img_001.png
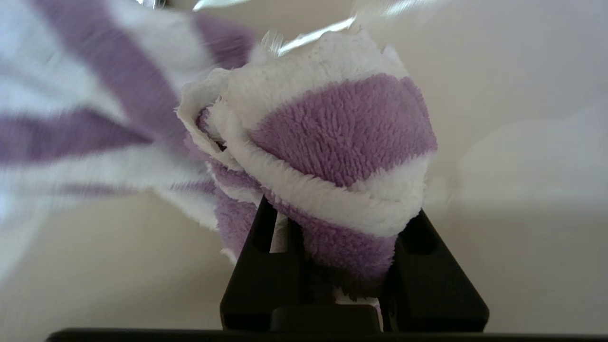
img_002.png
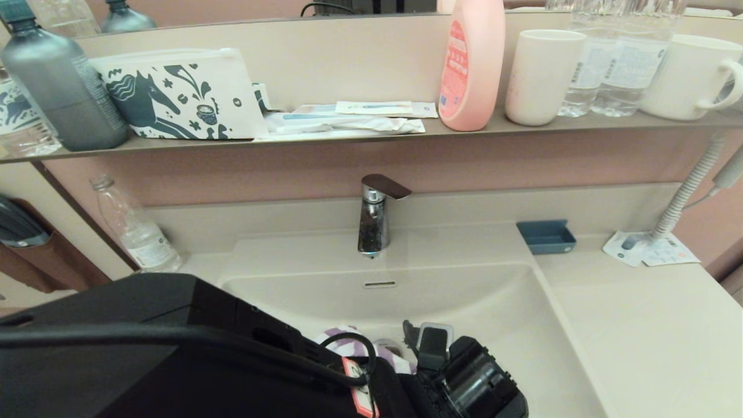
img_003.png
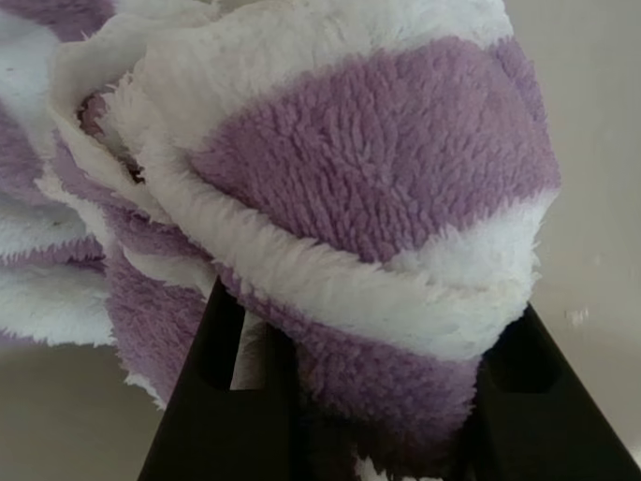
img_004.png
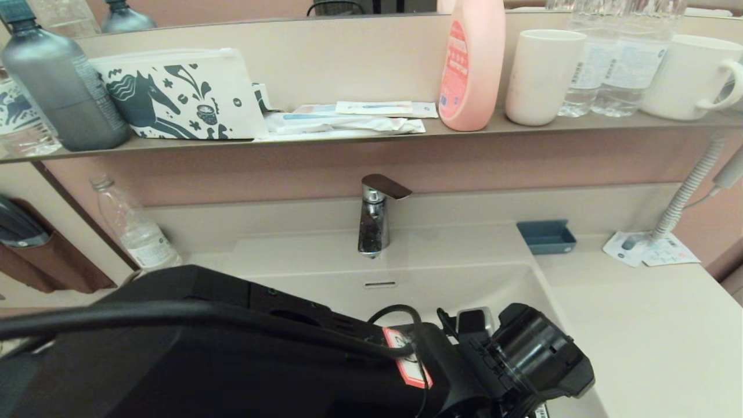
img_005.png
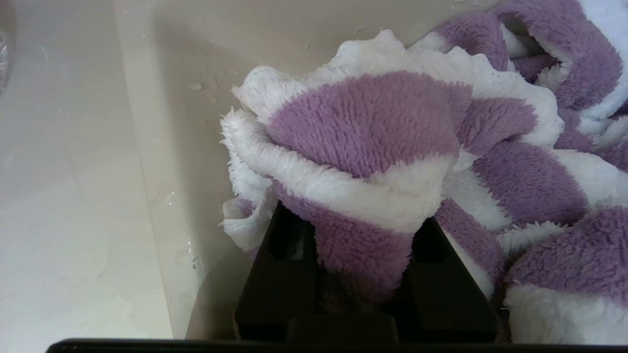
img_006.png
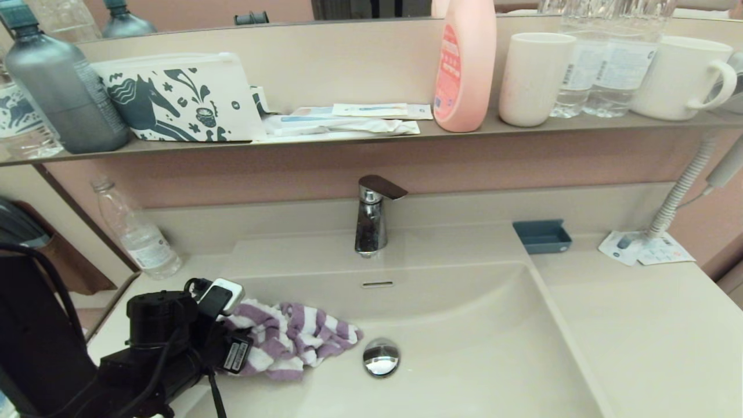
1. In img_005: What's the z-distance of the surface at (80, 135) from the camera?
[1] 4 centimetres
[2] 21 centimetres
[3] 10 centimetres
[2]
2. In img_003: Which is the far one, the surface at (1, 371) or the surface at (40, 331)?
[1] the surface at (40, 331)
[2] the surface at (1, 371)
[2]
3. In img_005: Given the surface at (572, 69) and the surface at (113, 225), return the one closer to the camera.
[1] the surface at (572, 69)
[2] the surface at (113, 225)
[1]
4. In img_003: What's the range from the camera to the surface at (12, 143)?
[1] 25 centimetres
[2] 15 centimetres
[2]
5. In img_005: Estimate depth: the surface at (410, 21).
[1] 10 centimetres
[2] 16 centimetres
[2]
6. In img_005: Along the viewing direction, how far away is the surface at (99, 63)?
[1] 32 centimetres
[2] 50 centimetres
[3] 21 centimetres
[3]
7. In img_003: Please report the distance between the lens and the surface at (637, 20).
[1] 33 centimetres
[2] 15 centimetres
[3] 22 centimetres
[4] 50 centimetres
[3]
